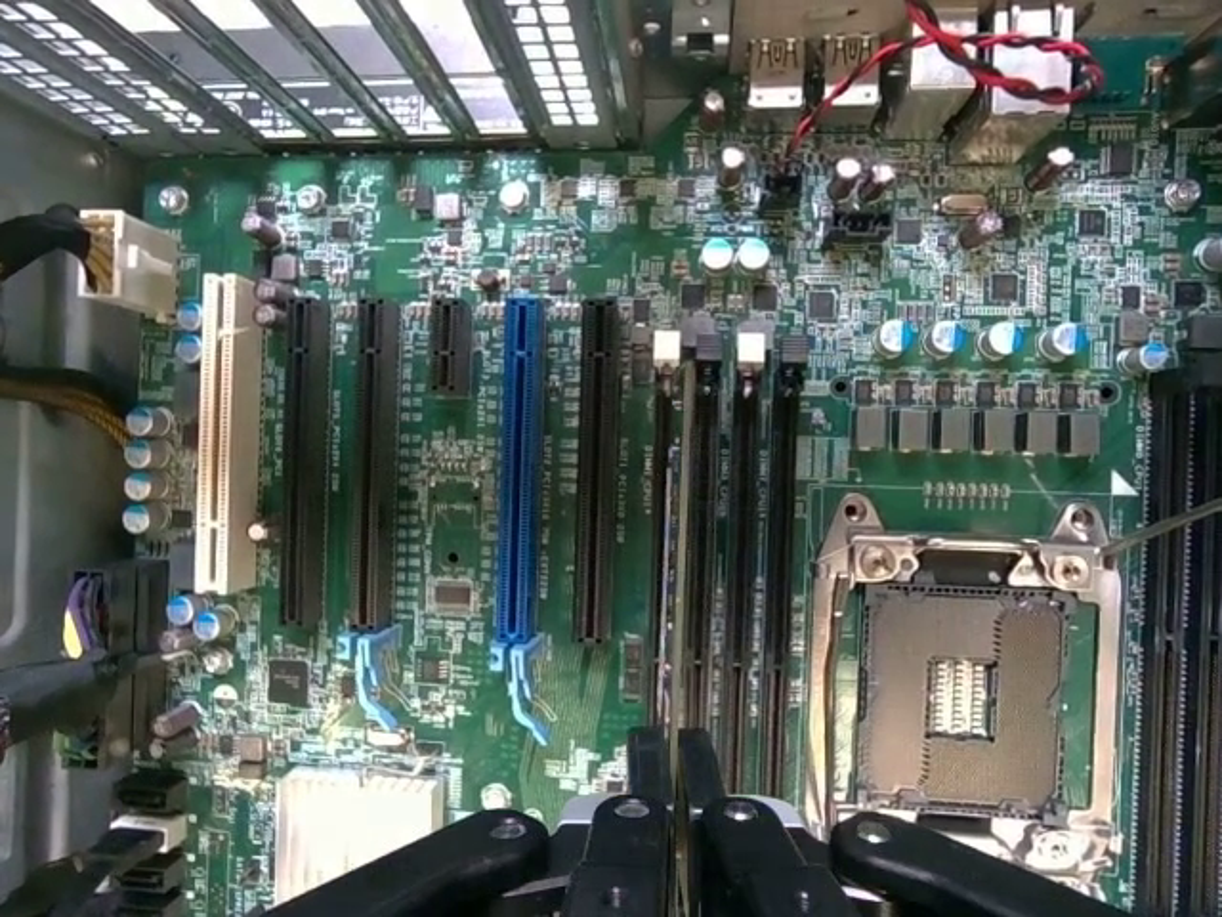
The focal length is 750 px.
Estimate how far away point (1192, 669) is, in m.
0.187
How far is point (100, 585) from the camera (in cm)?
19.2
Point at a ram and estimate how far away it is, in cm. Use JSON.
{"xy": [684, 574], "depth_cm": 19.8}
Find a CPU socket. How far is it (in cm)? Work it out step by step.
Pixel: (963, 688)
Endpoints: (810, 688), (1119, 697)
Size in pixels = √((1119 − 810)² + (697 − 688)²) = 309 px
Physical size ≈ 7.8 cm
Distance from the camera = focal length × physical size / size in pixels = 750 × 7.8 / 309 = 18.9 cm
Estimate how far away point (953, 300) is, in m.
0.194
